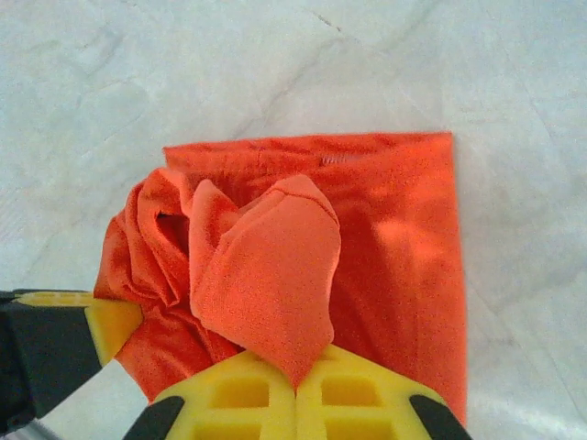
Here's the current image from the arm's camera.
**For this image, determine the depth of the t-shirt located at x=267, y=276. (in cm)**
The depth is 8.1 cm.

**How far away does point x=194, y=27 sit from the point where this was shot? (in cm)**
It's roughly 25.5 cm from the lens.

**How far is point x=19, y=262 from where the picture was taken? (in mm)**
Roughly 453 mm.

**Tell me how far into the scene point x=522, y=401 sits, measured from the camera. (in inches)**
Approximately 7.1 in.

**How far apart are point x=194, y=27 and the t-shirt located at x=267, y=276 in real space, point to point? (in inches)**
That's roughly 9.4 in.

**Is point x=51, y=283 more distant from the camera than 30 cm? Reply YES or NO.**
YES

